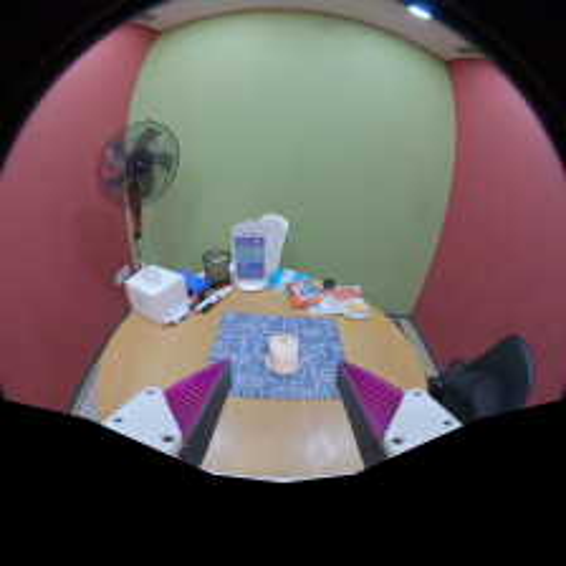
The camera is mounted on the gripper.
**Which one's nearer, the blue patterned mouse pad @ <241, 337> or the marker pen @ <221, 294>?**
The blue patterned mouse pad.

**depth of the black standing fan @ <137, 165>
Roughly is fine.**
72cm.

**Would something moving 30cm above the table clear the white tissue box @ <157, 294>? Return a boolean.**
True

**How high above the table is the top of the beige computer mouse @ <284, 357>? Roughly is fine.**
4cm.

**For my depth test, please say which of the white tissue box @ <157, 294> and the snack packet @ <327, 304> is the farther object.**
The snack packet.

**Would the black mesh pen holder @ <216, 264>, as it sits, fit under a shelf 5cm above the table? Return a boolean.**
False

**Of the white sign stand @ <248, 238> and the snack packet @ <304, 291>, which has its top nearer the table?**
The snack packet.

